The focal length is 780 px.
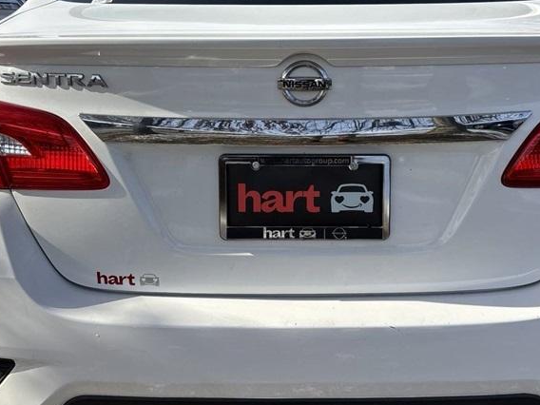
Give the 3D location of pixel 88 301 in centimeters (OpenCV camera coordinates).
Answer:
(-40, 22, 175)

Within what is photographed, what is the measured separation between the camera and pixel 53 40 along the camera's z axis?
168 centimetres

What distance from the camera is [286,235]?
5.66ft

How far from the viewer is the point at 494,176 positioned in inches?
65.4

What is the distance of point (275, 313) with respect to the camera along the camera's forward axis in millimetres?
1707

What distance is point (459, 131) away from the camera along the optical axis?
164 cm

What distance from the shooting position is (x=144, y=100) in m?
1.67

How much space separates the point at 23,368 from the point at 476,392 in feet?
3.30

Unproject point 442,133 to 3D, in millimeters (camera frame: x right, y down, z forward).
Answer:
(367, -147, 1638)

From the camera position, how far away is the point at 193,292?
174 cm

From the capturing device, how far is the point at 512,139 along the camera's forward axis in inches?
64.8

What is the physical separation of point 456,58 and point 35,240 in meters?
1.01

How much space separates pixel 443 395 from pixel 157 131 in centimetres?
84

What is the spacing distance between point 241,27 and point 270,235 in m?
0.47

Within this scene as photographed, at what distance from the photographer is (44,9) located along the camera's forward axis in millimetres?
2085

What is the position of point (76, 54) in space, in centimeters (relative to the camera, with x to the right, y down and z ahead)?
(-41, -32, 168)

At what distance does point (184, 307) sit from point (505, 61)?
872 millimetres

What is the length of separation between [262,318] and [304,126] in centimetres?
43
